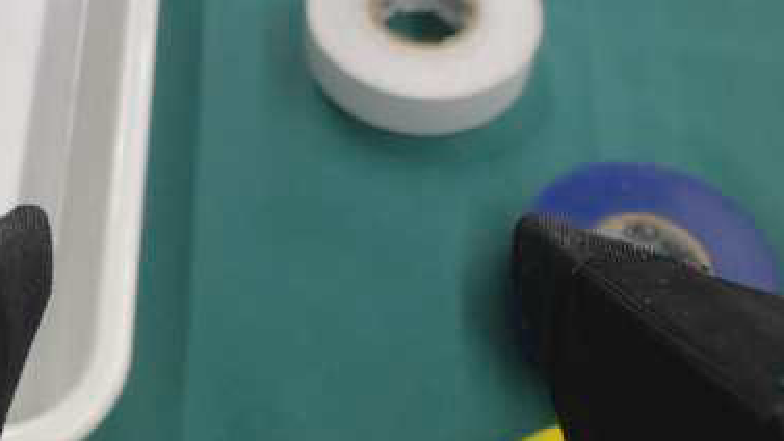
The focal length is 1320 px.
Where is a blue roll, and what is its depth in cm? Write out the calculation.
Location: (666, 211)
Endpoints: (563, 177), (769, 248)
Apparent size = sqrt((769 - 563)^2 + (248 - 177)^2) = 218 px
Real size ≈ 6.1 cm
Depth = focal length * real size / apparent size = 1320 * 6.1 / 218 = 36.9 cm
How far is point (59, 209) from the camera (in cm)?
39.5
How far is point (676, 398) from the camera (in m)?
0.12
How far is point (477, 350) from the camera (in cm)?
37.3
